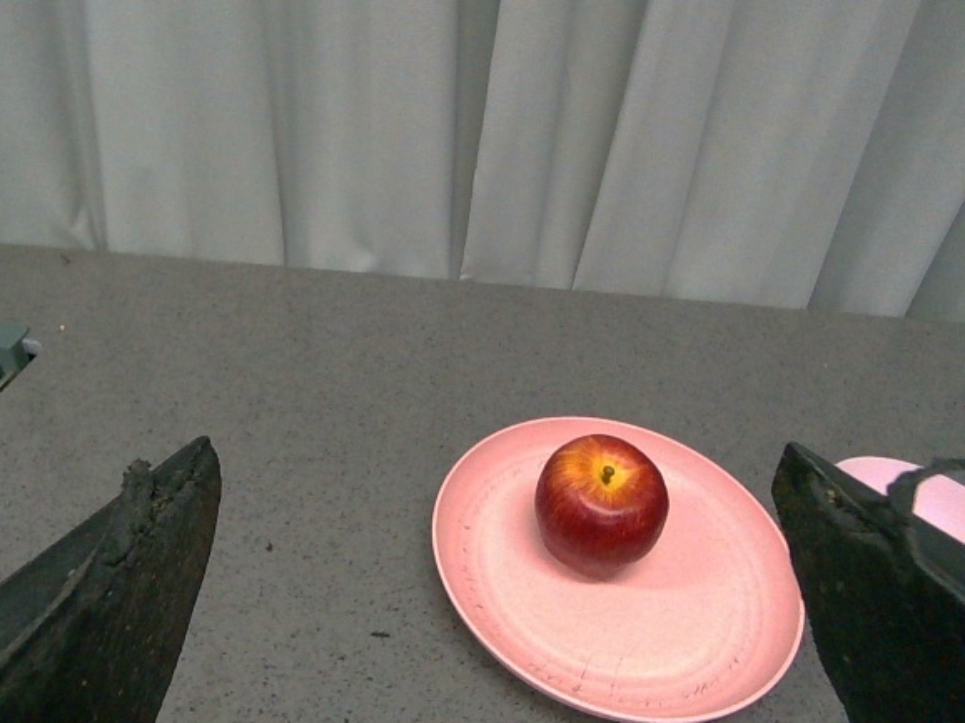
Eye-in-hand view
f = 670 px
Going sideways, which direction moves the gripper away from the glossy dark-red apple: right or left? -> left
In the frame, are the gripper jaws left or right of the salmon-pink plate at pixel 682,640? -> left
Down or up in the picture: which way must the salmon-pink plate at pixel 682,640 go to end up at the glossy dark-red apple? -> up
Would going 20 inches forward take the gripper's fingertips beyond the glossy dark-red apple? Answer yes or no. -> yes
